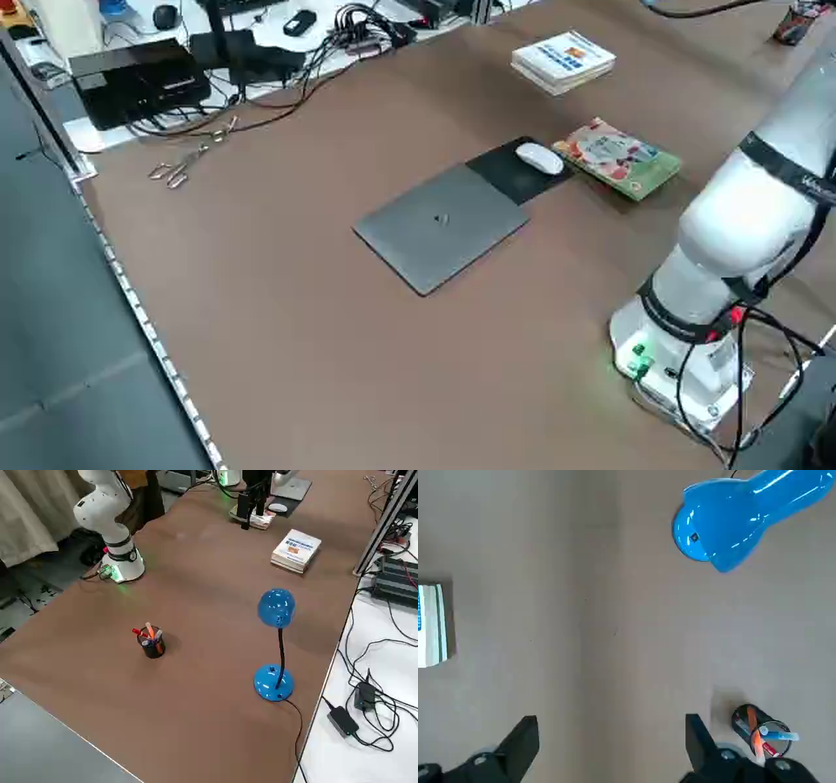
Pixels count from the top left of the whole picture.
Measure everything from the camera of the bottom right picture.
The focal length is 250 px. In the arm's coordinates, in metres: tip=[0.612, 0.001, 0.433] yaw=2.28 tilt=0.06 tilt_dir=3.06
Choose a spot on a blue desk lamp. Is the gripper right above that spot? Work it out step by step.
Blue desk lamp: at (731, 519)
Spot straight below the gripper: (617, 638)
Offset right in the picture ≈ 0.121 m
Offset up in the picture ≈ 0.157 m
Picture right, in the arm's axes = (cos(yaw), sin(yaw)) = (cos(2.28), sin(2.28)) = (-0.651, 0.759)
Picture up, in the arm's axes = (-sin(yaw), cos(yaw)) = (-0.759, -0.651)
Move = offset right * picture right + offset up * picture up = 0.121 * (-0.651, 0.759) + 0.157 * (-0.759, -0.651) = (-0.198, -0.010) m
Target = tip + move = (0.612, 0.001) + (-0.198, -0.010) = (0.414, -0.009) m
Distance to move = sqrt((-0.198)^2 + (-0.010)^2) = 0.198 m
Lined up (within 0.02 m)? 0.198 >= 0.02, so no
